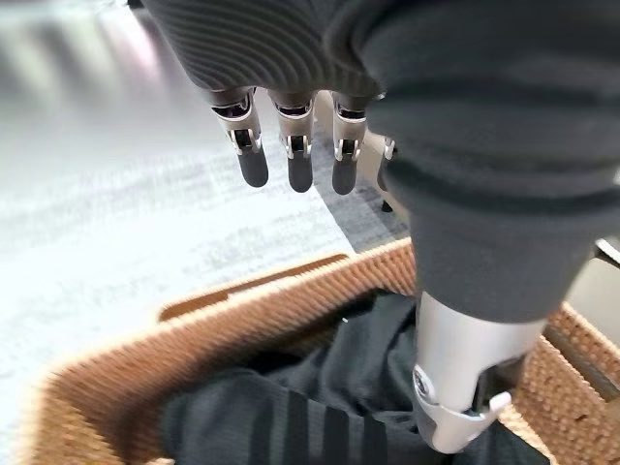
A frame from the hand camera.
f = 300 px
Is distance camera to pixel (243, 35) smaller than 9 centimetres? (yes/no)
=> Yes
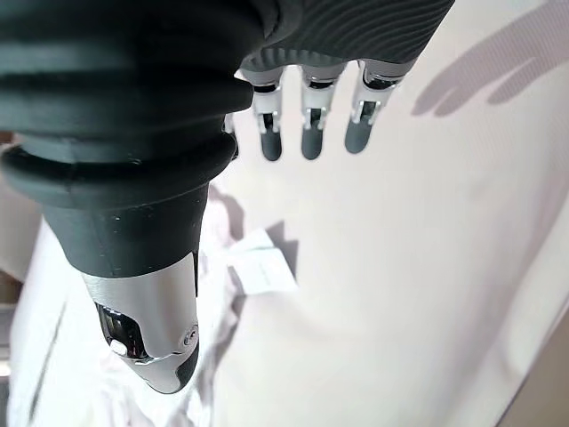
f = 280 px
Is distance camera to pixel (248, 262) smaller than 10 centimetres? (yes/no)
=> No
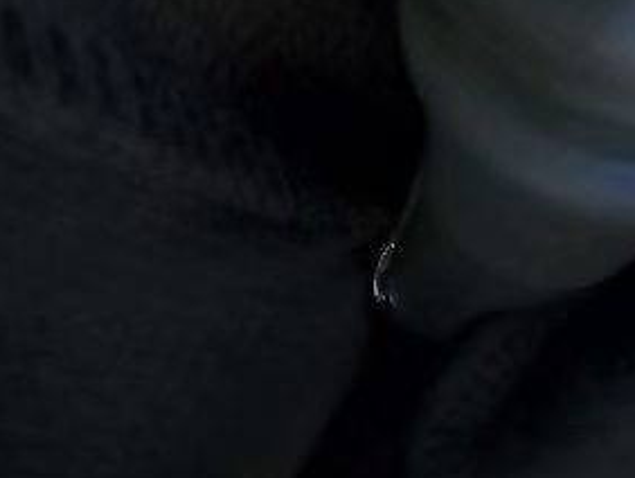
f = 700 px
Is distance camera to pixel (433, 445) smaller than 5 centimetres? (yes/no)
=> No
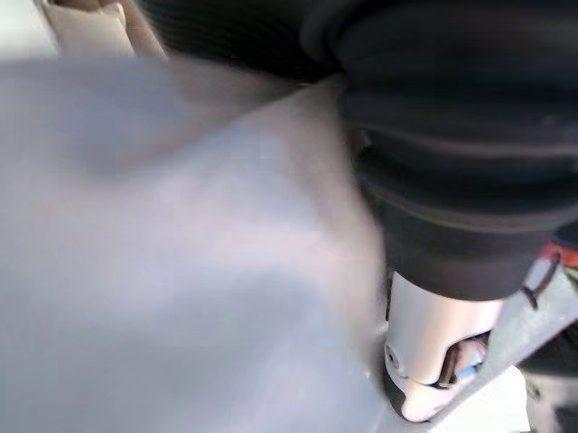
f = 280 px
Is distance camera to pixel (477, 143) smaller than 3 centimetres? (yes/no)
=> No
